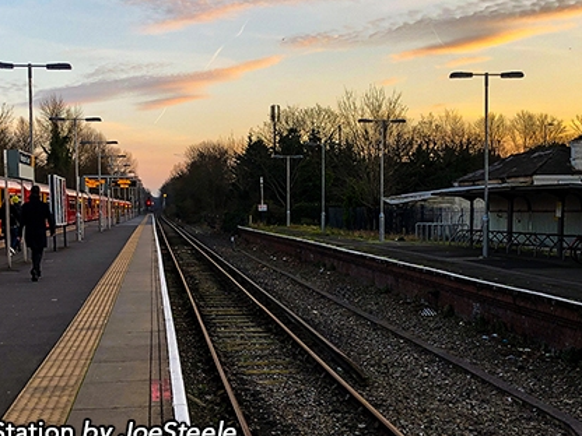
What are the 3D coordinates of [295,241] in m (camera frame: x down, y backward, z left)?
(1.02, -31.69, -0.21)

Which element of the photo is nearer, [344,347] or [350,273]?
[344,347]

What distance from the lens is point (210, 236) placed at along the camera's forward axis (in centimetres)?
5860

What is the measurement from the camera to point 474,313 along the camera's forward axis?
13.4m

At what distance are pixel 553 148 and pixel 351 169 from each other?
1790cm

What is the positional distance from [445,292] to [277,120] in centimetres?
6330

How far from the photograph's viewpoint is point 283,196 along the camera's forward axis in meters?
69.2

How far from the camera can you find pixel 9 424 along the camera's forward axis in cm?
523

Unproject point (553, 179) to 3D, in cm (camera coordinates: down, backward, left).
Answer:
(-219, -4132, -1494)

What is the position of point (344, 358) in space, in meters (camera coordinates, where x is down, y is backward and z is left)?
(1.99, -10.15, -0.76)

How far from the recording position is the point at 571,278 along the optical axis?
15607mm

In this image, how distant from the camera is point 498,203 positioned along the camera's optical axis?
98.3 ft

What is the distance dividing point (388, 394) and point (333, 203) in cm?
5460

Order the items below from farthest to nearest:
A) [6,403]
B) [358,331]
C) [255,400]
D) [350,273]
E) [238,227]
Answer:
[238,227] > [350,273] > [358,331] > [255,400] > [6,403]

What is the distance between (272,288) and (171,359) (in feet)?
43.5

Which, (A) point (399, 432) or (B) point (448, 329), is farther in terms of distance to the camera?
(B) point (448, 329)

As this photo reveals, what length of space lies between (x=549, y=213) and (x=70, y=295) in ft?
61.5

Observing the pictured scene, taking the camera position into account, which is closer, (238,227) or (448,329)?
(448,329)

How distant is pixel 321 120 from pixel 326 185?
48.4ft

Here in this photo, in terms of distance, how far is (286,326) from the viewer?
1311 centimetres

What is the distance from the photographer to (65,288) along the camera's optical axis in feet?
45.9

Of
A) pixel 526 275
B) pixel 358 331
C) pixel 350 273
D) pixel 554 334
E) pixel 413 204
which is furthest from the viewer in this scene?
pixel 413 204

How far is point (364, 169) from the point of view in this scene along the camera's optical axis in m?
53.4
